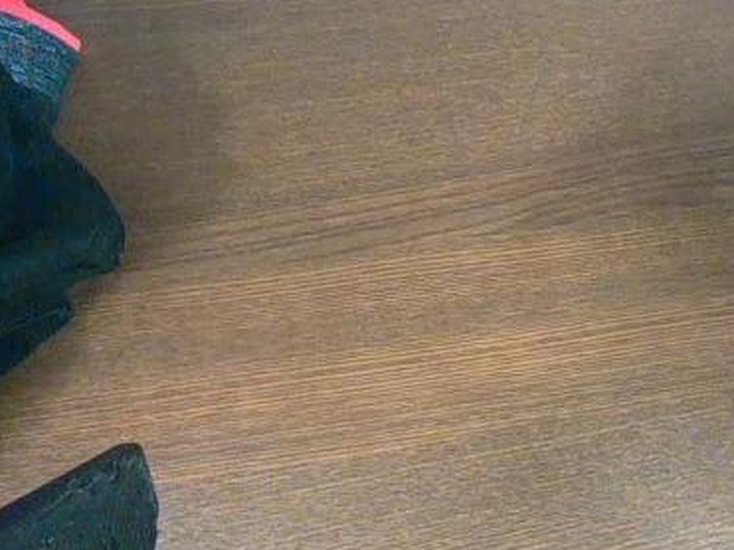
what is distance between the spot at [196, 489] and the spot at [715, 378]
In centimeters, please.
about 25.3 cm

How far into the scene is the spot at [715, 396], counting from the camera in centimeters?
about 29.9 cm

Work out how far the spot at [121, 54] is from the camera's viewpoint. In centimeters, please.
about 39.5 cm

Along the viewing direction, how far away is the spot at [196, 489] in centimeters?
about 31.0 cm

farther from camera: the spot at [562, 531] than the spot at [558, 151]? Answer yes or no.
no

